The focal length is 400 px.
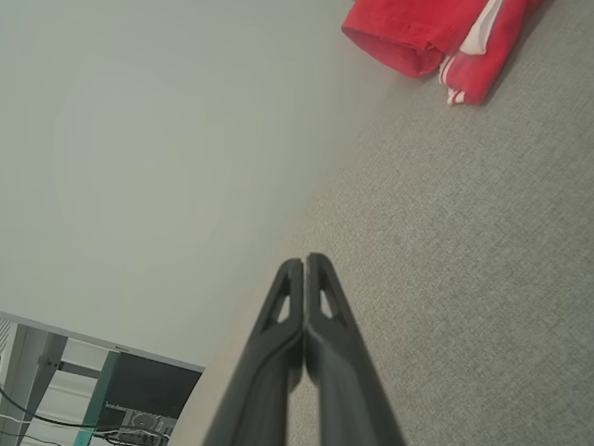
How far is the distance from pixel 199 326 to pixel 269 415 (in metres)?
1.014

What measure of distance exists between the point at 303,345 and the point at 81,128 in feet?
2.688

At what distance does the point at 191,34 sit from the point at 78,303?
67.0 centimetres

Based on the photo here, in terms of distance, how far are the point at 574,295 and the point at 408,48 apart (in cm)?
24.2

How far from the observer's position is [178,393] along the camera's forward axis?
165.6 cm

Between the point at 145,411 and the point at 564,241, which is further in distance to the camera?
the point at 145,411

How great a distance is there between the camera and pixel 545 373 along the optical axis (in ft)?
0.531

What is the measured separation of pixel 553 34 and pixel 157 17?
2.122 ft

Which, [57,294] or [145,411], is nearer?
[57,294]

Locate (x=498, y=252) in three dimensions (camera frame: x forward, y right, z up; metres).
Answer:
(0.200, 0.101, -0.015)

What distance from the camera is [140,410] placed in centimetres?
153.5

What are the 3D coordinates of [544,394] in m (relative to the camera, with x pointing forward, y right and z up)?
(0.160, 0.101, -0.070)

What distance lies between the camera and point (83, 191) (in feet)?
2.712

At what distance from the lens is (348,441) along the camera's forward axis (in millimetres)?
60

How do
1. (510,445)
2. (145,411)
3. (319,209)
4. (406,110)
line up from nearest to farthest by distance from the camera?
(510,445) < (406,110) < (319,209) < (145,411)

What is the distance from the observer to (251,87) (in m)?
0.750

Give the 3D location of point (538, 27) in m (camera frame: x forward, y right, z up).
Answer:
(0.235, 0.142, 0.115)

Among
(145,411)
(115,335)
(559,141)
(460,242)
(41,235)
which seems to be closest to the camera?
(559,141)

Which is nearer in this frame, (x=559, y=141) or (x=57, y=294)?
(x=559, y=141)

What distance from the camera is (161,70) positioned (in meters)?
0.727

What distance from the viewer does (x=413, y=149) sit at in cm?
30.5

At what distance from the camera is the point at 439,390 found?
20.2 centimetres

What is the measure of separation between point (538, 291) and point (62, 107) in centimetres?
81.9
